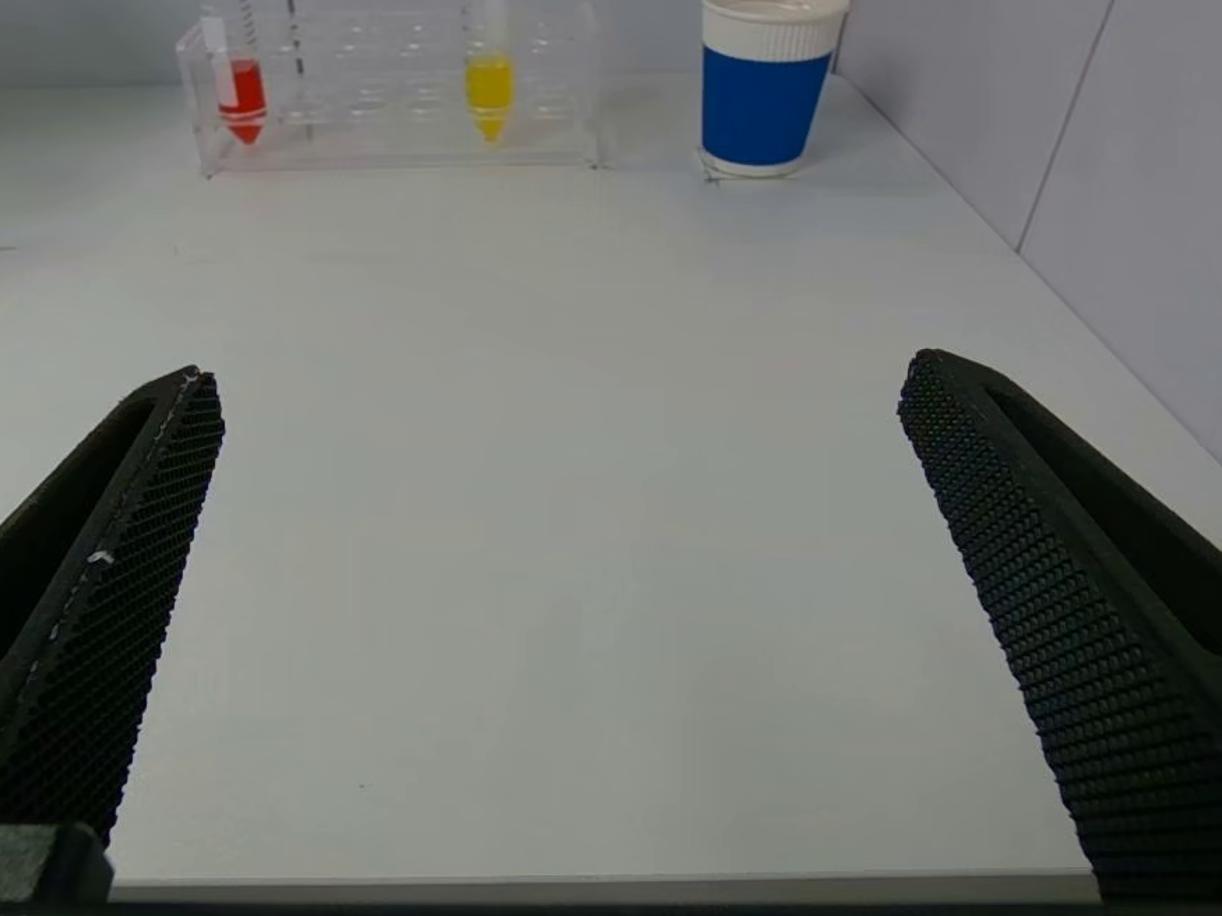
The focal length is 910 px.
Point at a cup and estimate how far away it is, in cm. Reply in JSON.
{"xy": [773, 20], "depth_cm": 45.9}
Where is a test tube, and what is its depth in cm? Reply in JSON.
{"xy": [226, 3], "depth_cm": 49.3}
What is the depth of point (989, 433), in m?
0.103
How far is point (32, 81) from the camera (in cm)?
68.6
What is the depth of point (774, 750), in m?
0.239
